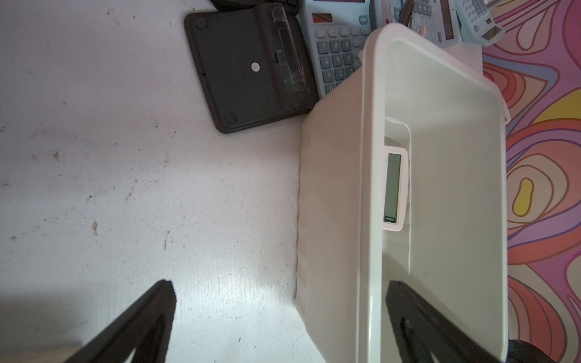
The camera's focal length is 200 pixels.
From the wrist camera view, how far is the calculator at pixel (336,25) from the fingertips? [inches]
12.3
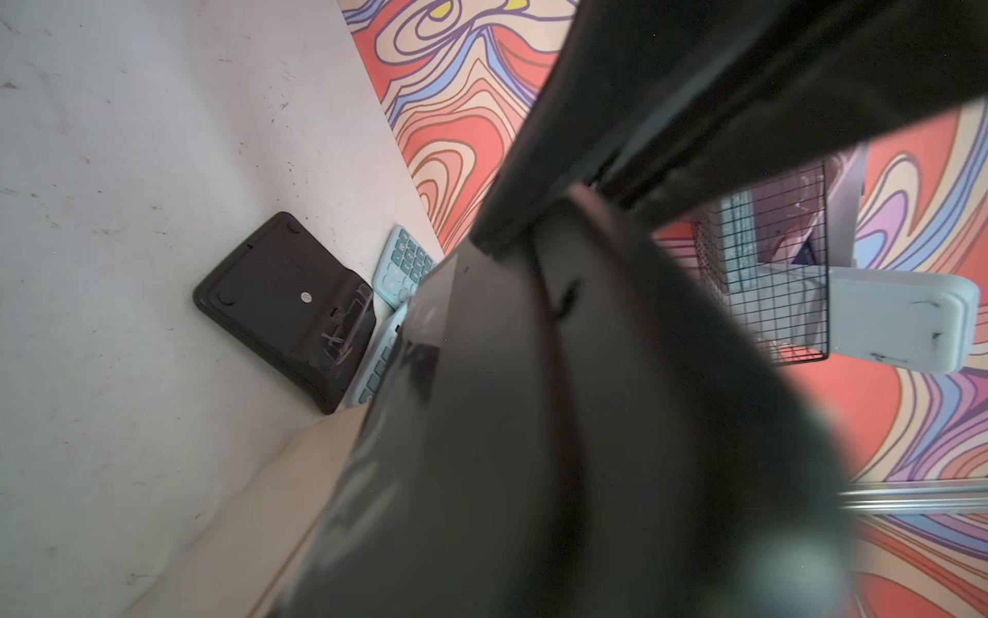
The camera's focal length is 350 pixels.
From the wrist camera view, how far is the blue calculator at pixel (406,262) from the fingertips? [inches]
15.1
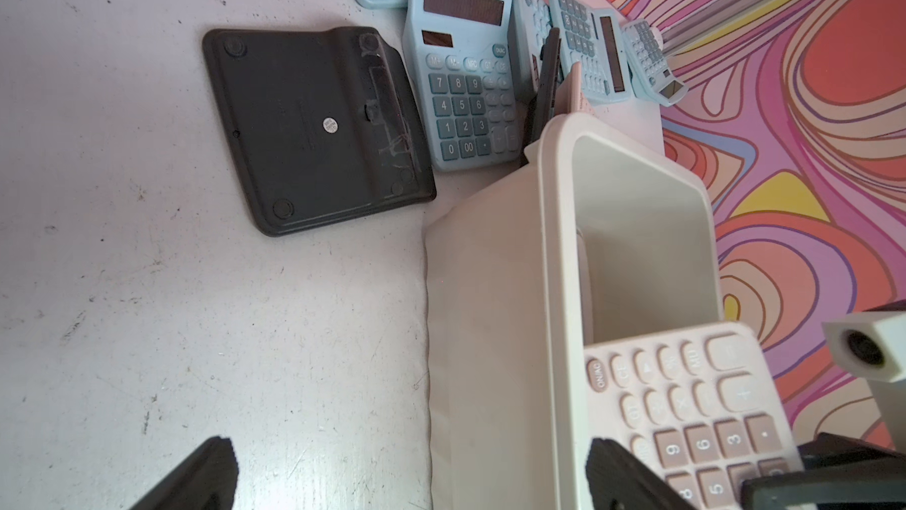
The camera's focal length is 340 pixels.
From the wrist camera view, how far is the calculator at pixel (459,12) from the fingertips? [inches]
12.6
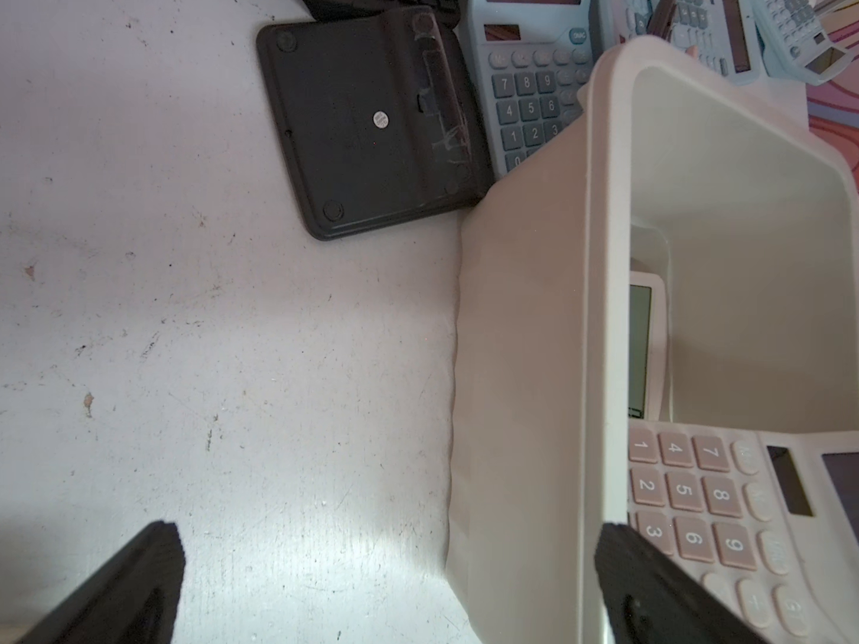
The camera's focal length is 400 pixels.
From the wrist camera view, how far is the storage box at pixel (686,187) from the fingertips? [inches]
10.7
